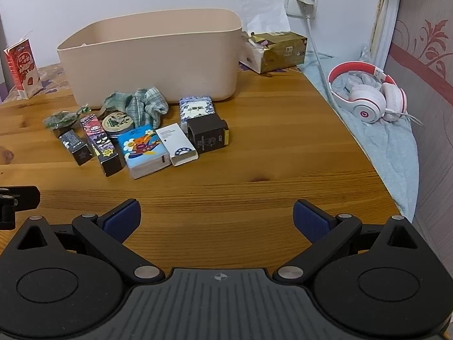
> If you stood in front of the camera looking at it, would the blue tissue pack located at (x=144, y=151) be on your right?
yes
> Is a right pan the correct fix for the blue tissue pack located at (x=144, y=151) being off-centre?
no
